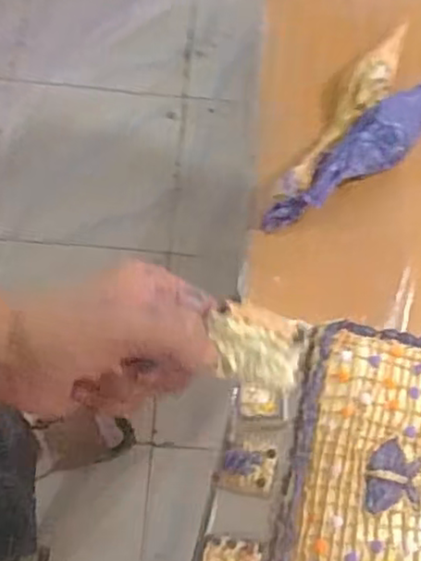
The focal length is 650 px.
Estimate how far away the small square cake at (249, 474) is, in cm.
44.1
